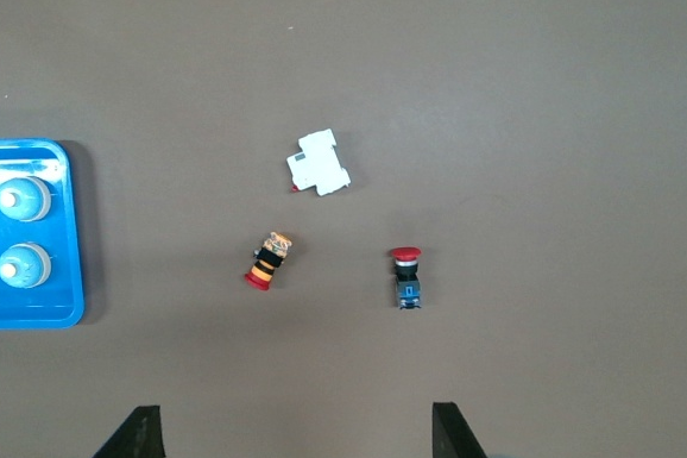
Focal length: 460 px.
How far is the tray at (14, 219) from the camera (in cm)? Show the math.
Real size ~ 26.5 cm
Opposite edges: (14, 139), (14, 327)
Apparent size = 327 - 139 = 188 px
Depth = focal length * real size / apparent size = 460 * 26.5 / 188 = 64.8 cm
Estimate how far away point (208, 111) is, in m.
0.618
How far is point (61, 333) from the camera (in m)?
0.682
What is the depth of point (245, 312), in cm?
65.9
